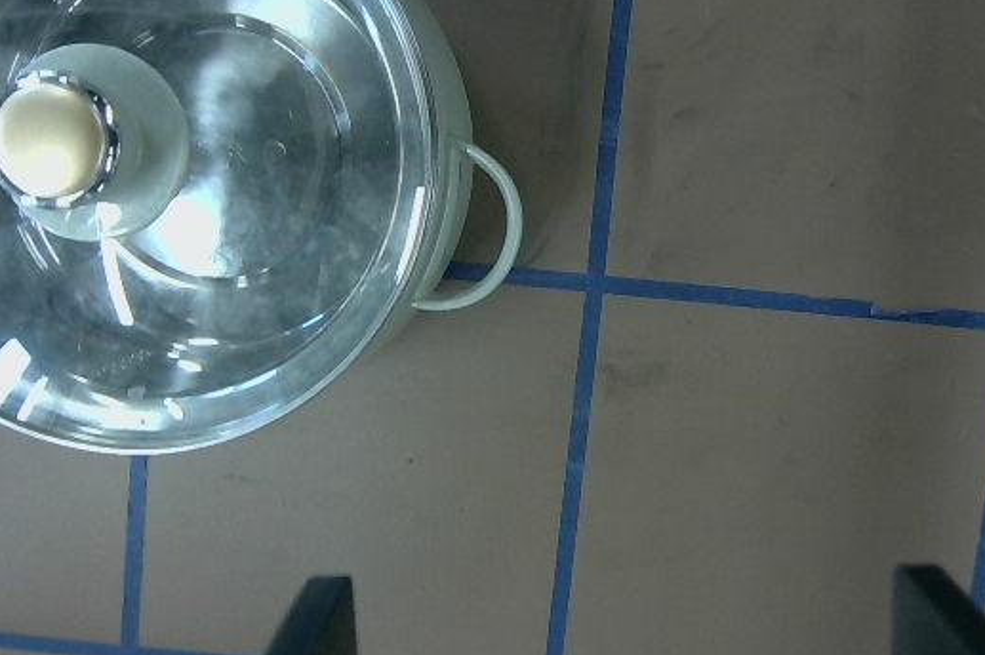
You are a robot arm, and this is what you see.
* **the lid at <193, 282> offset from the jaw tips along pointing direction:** 9 inches.
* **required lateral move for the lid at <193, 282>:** Left.
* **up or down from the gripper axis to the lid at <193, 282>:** Up.
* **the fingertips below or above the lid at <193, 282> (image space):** Below.
